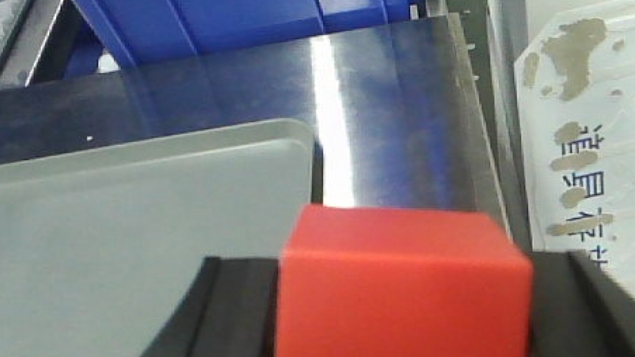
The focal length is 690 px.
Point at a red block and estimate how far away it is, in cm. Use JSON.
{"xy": [399, 326], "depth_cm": 9.0}
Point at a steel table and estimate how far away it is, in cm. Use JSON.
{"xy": [380, 94], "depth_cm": 59.3}
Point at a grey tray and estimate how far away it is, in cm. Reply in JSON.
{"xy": [99, 249], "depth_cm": 51.0}
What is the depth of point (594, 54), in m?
0.951
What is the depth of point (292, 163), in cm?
54.3
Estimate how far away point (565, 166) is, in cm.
107.1
